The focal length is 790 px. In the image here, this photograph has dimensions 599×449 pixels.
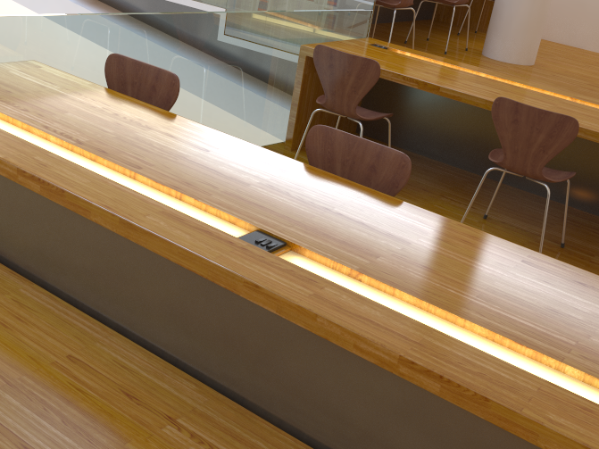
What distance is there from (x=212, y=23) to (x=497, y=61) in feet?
10.3

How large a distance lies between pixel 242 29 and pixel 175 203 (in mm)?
2167

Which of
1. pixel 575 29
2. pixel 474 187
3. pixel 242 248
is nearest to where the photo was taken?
pixel 242 248

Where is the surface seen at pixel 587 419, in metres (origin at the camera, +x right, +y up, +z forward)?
(0.52, -0.35, 1.43)

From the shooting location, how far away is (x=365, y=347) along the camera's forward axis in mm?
1579

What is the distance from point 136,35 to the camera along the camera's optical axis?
3520 millimetres

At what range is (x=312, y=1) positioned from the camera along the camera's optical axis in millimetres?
5063

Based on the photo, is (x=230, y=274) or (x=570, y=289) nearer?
(x=230, y=274)

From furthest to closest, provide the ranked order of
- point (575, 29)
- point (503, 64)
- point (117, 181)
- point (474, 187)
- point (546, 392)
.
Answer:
point (575, 29) → point (503, 64) → point (474, 187) → point (117, 181) → point (546, 392)

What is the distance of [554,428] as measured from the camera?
4.55 ft

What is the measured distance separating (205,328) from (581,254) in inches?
98.5

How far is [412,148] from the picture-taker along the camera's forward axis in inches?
193

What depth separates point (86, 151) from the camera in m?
2.28

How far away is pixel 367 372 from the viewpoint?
161 cm

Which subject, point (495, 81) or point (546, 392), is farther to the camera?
point (495, 81)

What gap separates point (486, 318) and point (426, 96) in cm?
321

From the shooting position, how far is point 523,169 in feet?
11.5

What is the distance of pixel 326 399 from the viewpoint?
1.69m

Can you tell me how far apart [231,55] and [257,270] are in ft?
8.19

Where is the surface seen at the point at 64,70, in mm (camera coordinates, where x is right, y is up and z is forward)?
(-981, 645, 3297)

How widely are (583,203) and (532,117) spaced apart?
1190 millimetres

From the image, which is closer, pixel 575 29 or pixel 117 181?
pixel 117 181

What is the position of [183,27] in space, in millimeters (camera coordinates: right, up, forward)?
(-547, 930, 3720)
